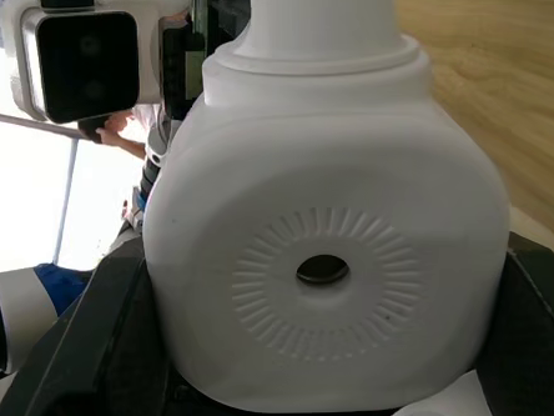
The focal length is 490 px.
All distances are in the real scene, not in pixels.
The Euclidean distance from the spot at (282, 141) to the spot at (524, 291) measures 0.043 m.
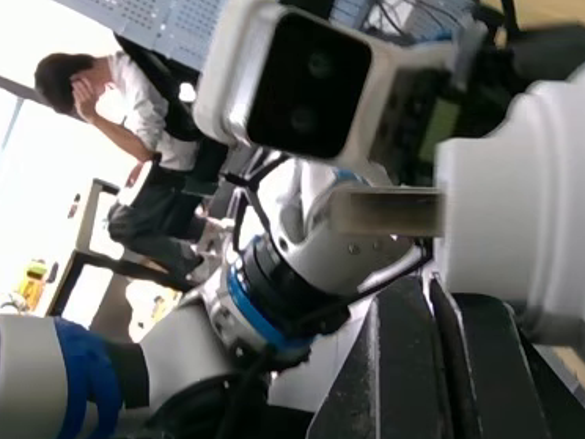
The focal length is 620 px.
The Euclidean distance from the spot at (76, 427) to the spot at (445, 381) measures 0.286 m.
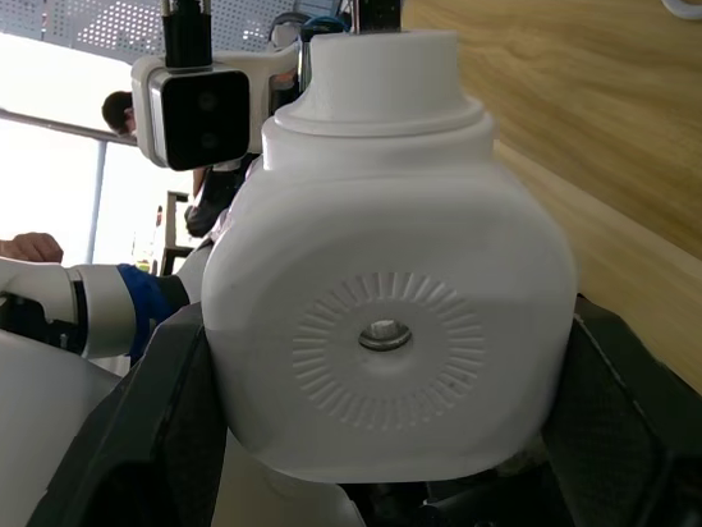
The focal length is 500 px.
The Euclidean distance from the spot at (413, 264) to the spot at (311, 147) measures 0.022 m.
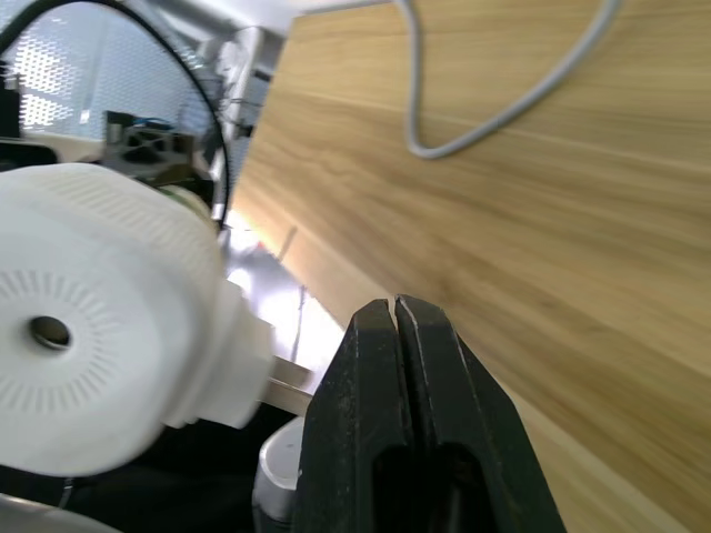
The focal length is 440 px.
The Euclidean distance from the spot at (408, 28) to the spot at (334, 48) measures 0.142 m.
